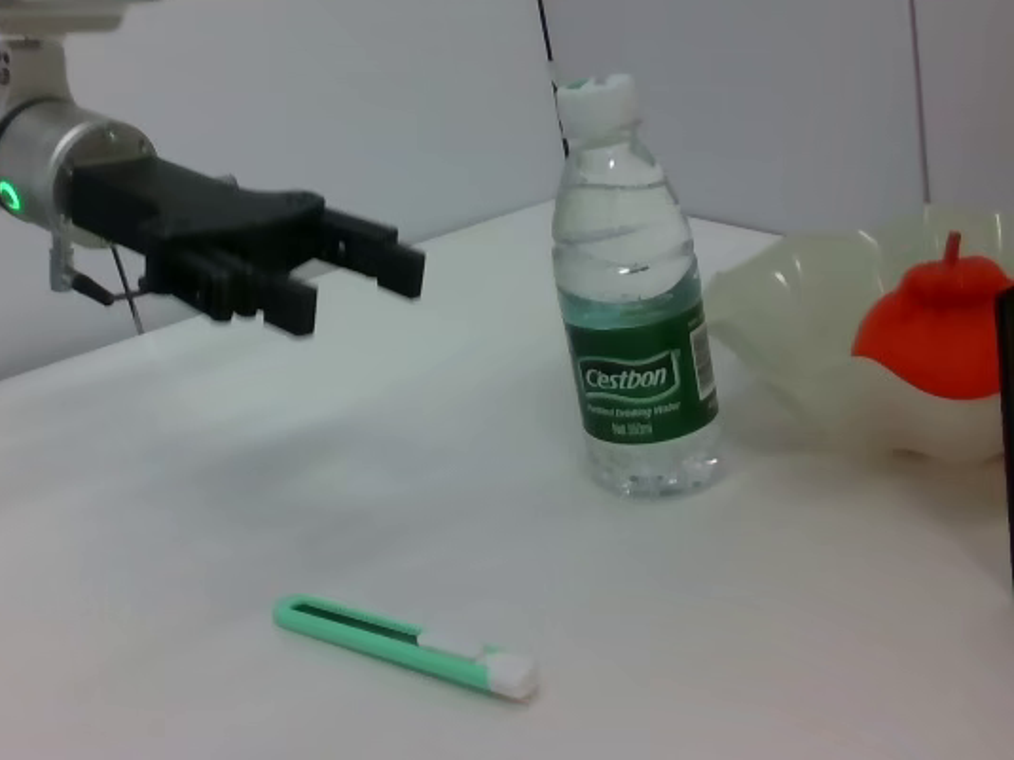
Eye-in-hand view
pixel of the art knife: <404, 649>
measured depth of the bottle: 0.469m.
